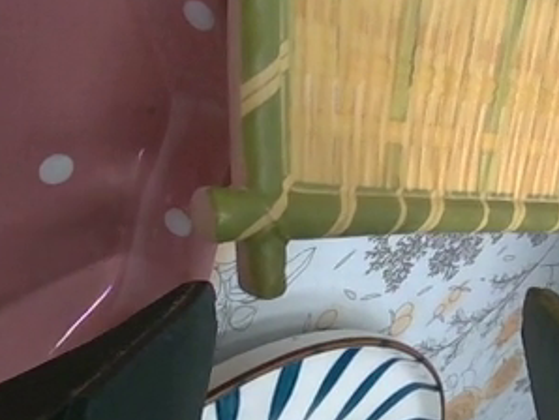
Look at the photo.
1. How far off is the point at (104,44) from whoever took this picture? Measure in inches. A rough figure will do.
5 in.
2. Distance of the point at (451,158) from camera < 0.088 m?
No.
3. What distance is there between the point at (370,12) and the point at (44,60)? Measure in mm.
67 mm.
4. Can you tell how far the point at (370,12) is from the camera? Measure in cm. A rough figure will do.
16 cm.
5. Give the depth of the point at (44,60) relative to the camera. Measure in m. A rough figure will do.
0.13 m.
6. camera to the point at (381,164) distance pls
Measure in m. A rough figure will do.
0.17 m.
